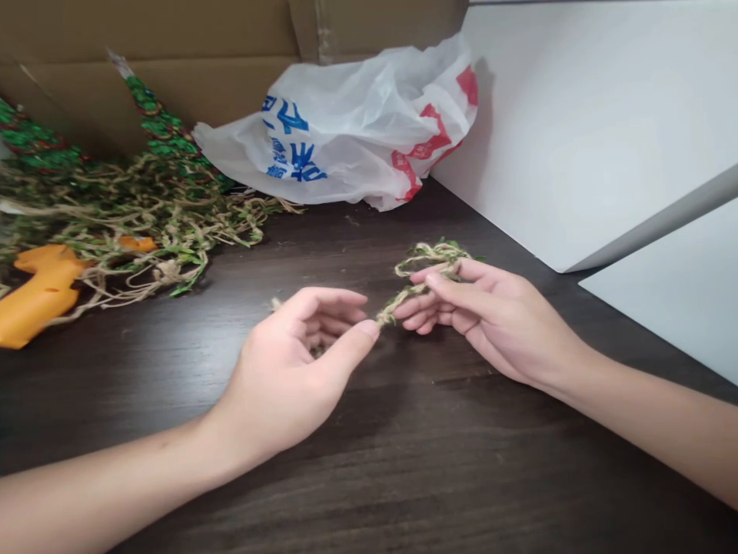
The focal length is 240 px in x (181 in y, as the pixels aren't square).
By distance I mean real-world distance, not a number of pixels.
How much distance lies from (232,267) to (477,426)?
0.989ft

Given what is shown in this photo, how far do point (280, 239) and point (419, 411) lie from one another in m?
0.284

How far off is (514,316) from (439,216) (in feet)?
0.853

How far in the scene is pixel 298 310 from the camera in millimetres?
155

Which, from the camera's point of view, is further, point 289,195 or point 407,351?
point 289,195

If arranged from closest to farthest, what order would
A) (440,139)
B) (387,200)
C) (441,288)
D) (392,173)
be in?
1. (441,288)
2. (440,139)
3. (392,173)
4. (387,200)

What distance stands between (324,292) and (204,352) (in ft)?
0.466

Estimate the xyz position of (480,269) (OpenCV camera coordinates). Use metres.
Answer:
(0.088, -0.008, 0.202)

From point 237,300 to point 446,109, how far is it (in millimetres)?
344

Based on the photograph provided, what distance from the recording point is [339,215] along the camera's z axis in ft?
1.167

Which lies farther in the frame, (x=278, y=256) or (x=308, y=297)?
(x=278, y=256)

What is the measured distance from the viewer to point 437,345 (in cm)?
22.2

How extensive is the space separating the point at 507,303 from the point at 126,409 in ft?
0.982

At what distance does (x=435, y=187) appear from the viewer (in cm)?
42.9

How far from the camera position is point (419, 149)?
0.287 m

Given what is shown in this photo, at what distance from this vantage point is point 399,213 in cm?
37.0

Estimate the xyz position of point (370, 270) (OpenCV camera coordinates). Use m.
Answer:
(0.000, -0.010, 0.282)

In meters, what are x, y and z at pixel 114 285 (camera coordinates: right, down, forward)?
(-0.287, 0.013, 0.251)

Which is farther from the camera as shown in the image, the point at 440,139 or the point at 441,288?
the point at 440,139

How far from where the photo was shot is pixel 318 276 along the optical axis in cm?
27.2

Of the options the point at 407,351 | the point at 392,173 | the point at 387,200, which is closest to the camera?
the point at 407,351

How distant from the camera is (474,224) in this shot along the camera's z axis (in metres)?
0.358

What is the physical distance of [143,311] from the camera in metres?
0.234
